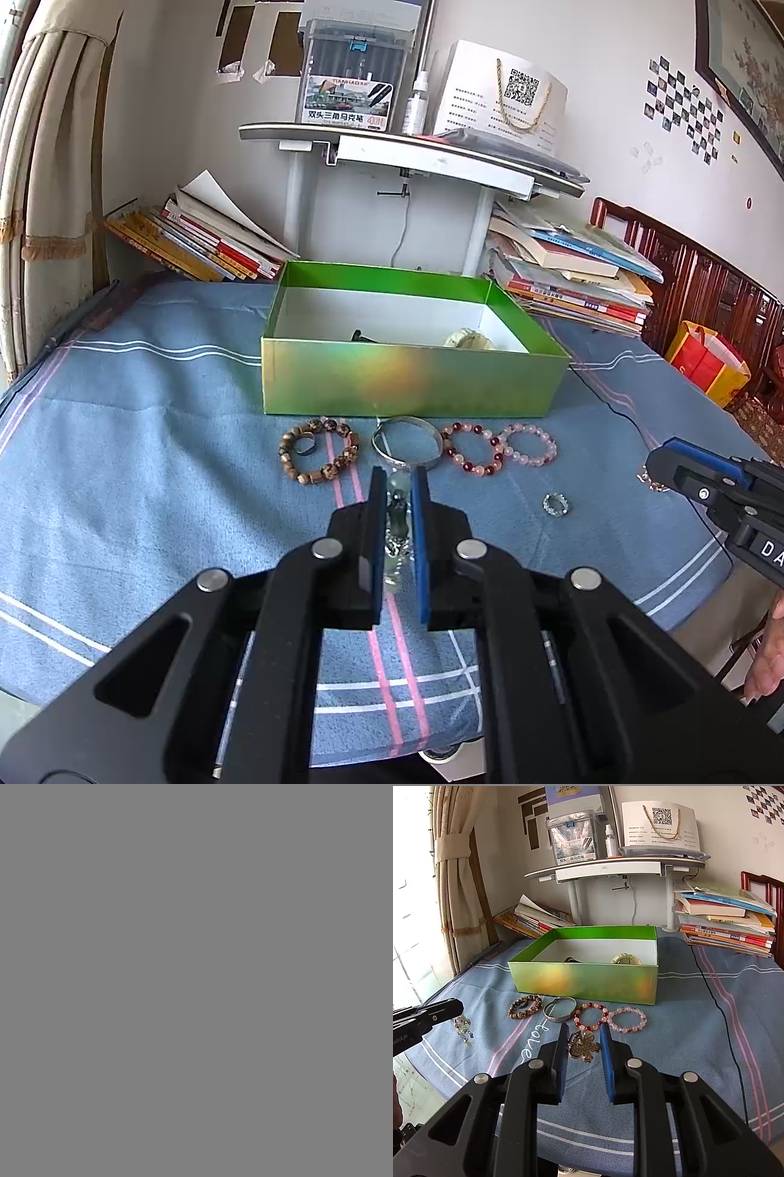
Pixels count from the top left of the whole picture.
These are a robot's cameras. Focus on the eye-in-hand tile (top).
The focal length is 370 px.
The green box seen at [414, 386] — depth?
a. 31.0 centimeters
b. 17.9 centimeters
a

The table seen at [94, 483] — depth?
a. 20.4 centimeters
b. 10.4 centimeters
a

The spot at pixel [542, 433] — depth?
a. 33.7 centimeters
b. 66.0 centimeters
a

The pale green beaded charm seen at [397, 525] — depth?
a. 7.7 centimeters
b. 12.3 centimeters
b

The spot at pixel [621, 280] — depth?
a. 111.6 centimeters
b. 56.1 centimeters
b

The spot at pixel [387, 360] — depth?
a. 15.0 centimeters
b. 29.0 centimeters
b

